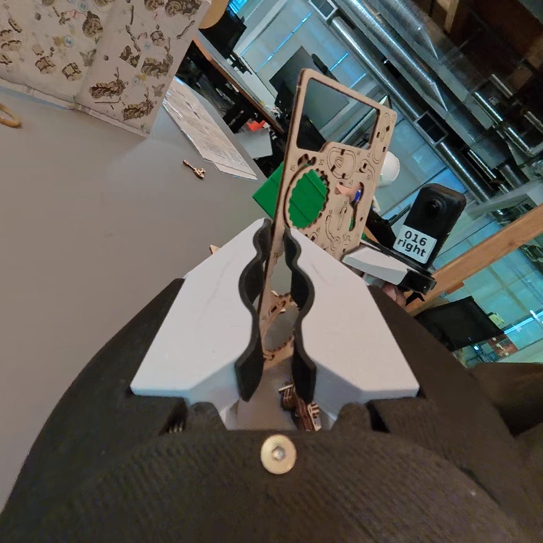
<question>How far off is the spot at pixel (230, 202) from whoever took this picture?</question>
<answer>About 43.1 centimetres from the camera.</answer>
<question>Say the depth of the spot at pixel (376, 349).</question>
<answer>Close to 7.4 centimetres.</answer>
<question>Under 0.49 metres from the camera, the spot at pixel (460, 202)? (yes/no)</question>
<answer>Yes.</answer>
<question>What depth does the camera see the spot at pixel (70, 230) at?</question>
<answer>Maybe 18.7 centimetres.</answer>
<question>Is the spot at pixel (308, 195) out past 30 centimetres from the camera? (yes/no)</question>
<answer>Yes.</answer>
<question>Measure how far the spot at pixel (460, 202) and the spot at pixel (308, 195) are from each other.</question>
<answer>My estimate is 27.0 centimetres.</answer>
